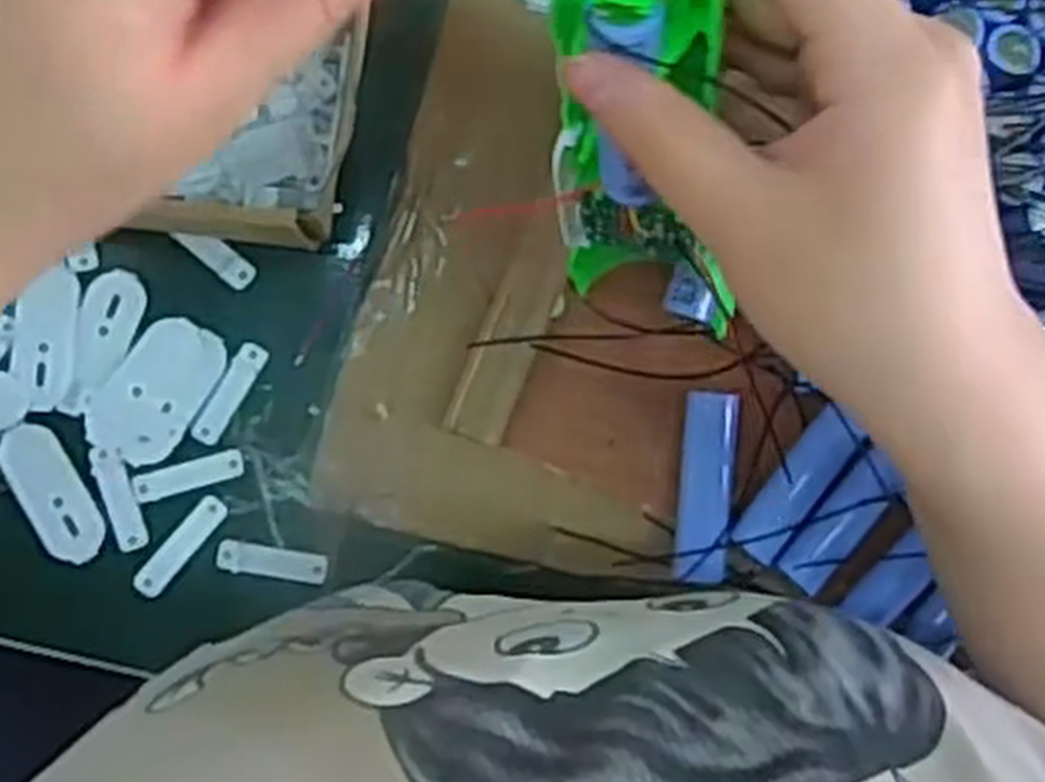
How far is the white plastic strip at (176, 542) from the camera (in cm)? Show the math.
Opposite edges: (221, 500), (139, 594)
Physical size ≈ 4.3 cm
Apparent size = √((221 − 139)² + (594 − 500)²) = 125 px
Focal length ≈ 1210 px
Distance from the camera = focal length × physical size / apparent size = 1210 × 4.3 / 125 = 41.6 cm
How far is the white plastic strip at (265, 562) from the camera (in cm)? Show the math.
Opposite edges: (216, 554), (327, 571)
Physical size ≈ 3.9 cm
Apparent size = √((327 − 216)² + (571 − 554)²) = 112 px
Distance from the camera = focal length × physical size / apparent size = 1210 × 3.9 / 112 = 42.1 cm
